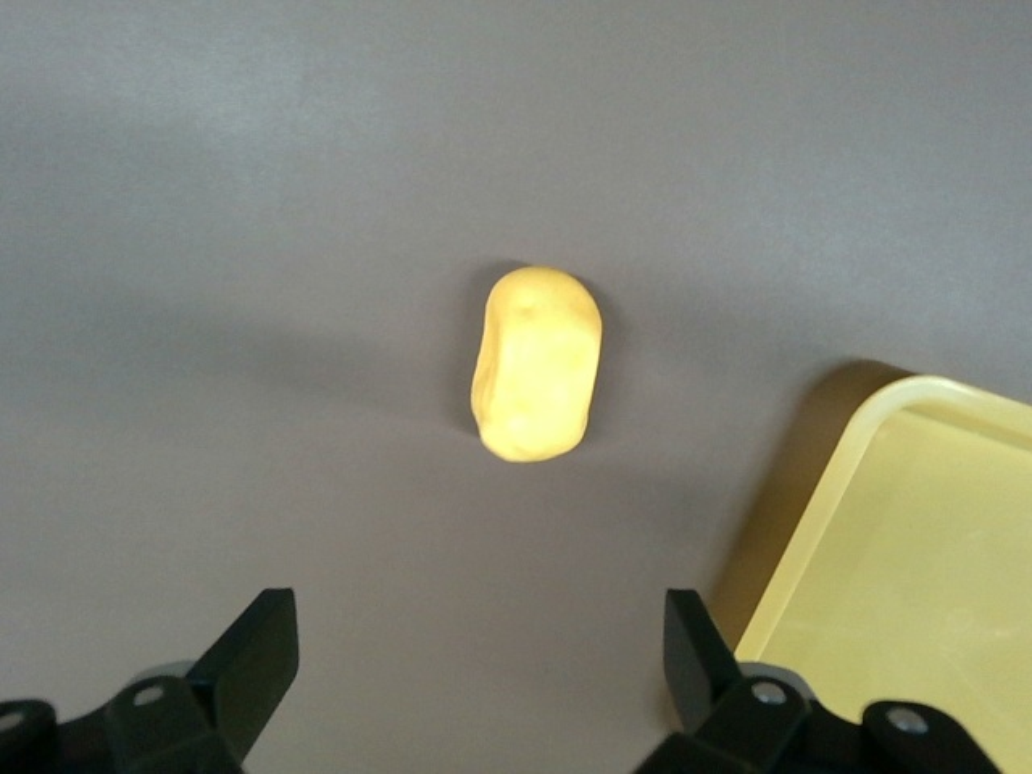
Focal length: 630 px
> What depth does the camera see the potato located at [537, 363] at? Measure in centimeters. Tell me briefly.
In camera coordinates, the potato located at [537, 363] has a depth of 29.4 cm.
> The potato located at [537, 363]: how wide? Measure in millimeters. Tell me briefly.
The real-world width of the potato located at [537, 363] is close to 60 mm.
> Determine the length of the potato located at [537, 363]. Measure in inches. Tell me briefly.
The estimated length of the potato located at [537, 363] is 3.7 in.
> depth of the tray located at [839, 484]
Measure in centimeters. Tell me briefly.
The range from the camera to the tray located at [839, 484] is 32.7 cm.
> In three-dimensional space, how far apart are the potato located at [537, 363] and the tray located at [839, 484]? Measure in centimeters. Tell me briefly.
Between the potato located at [537, 363] and the tray located at [839, 484], the distance is 17.4 cm.
